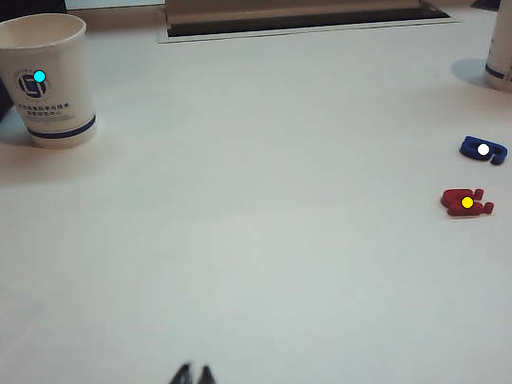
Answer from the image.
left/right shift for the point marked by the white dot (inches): right 8
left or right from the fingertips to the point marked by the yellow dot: right
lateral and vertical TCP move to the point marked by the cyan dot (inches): left 5; up 1
